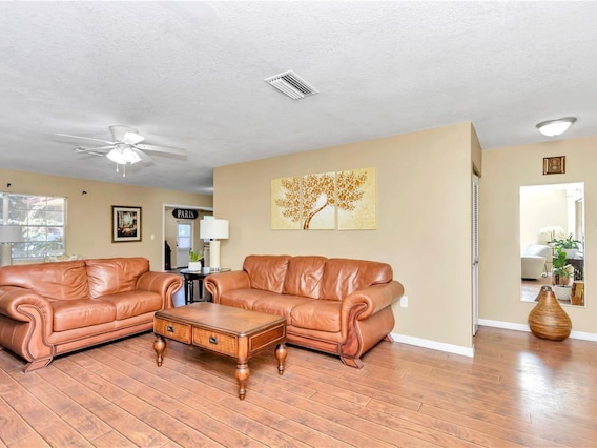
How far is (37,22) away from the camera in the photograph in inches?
66.8

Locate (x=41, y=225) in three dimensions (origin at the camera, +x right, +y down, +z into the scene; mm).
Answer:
(-4784, 29, 5968)

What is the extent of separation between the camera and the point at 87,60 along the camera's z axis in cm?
207

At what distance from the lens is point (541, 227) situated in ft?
13.4

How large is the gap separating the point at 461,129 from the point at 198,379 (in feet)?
11.3

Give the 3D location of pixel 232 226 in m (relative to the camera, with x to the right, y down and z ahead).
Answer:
(-1.09, 0.04, 5.34)

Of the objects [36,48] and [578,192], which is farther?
[578,192]

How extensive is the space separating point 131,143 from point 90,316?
1.82 meters

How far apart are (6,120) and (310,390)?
3797mm

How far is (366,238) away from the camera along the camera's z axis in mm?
3990

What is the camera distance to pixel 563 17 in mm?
1687

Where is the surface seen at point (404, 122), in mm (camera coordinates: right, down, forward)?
(1084, -1041, 3318)

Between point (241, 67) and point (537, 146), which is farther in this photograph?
point (537, 146)

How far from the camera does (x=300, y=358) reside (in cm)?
315

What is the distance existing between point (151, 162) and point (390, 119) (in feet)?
12.4

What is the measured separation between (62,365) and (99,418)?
119 cm

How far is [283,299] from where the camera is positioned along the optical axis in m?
3.58

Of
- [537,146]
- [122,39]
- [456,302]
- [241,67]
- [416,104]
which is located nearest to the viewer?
[122,39]

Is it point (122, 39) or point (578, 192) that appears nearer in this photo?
point (122, 39)

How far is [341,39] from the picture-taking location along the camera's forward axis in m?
1.87

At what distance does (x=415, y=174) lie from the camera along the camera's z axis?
3.66m

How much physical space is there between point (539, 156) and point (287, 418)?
419cm

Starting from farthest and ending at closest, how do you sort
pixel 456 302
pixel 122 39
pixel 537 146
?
pixel 537 146 > pixel 456 302 > pixel 122 39
